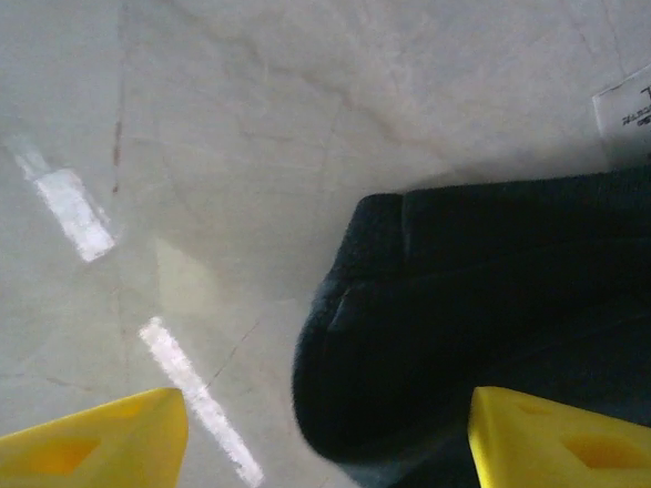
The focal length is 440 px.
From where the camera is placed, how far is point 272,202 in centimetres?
10.9

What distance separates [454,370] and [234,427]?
67 mm

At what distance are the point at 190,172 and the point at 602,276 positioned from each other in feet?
0.35

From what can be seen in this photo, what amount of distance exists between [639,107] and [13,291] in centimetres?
16.6

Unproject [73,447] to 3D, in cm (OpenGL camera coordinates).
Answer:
(-4.1, -3.3, -7.0)

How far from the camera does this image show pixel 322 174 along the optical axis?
0.11m

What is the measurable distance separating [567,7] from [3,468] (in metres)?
0.14

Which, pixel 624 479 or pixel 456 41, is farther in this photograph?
pixel 456 41

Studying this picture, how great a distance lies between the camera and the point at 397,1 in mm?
96

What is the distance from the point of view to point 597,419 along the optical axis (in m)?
0.07

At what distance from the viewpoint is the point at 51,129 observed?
0.323ft

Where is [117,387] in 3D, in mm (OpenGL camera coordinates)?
(-59, -41, -122)

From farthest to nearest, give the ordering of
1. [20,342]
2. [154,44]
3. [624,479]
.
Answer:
[20,342] → [154,44] → [624,479]

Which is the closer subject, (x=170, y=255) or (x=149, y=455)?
(x=149, y=455)

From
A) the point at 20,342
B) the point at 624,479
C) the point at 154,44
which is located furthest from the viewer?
the point at 20,342

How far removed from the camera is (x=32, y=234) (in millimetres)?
106

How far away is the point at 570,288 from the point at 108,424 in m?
0.11

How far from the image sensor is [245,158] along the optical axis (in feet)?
0.34

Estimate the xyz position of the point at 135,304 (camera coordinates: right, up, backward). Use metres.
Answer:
(-0.050, -0.016, -0.115)

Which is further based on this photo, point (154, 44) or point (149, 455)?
point (154, 44)

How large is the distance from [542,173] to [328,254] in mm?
59

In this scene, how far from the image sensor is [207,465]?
0.13 meters

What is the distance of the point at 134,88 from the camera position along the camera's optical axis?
97 millimetres
